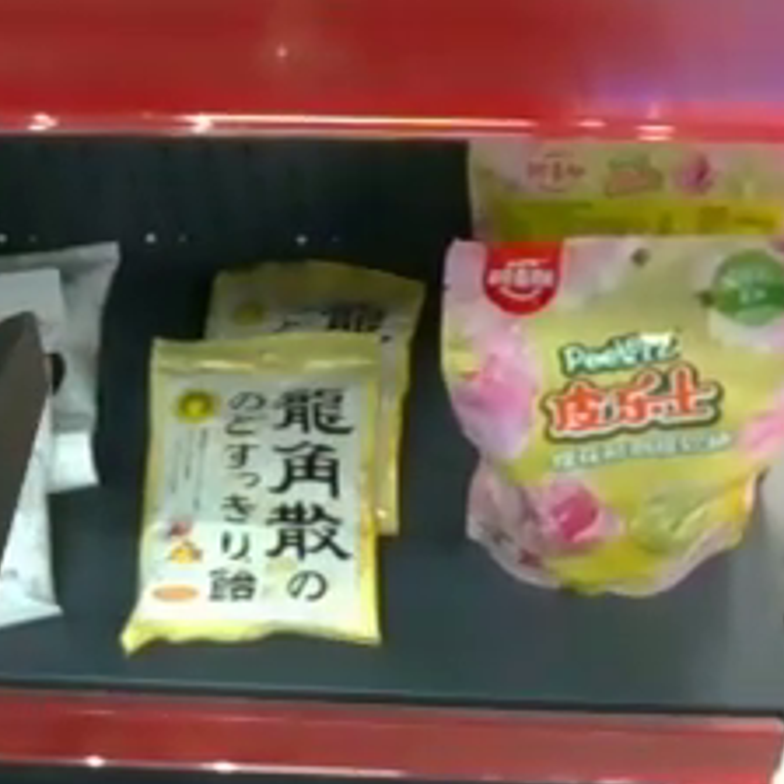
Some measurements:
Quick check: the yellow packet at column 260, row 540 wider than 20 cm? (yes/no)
No

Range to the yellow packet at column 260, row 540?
60.9 cm

